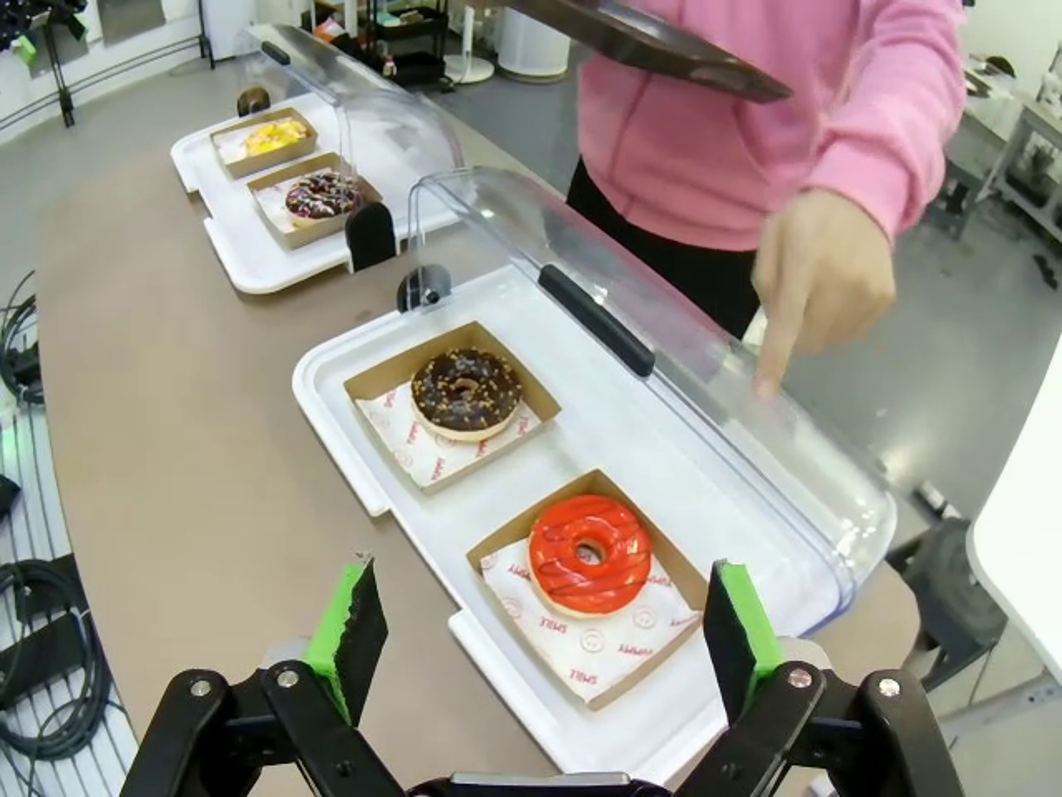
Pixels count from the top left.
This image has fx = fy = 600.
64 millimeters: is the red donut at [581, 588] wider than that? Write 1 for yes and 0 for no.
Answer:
1
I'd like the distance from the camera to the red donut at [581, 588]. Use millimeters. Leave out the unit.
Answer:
403
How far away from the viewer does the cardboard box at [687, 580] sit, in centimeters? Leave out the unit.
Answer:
43.3
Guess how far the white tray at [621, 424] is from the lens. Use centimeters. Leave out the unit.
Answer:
54.0
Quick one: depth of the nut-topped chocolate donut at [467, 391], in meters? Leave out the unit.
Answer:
0.510
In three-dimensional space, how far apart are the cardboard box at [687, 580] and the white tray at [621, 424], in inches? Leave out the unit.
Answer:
6.4
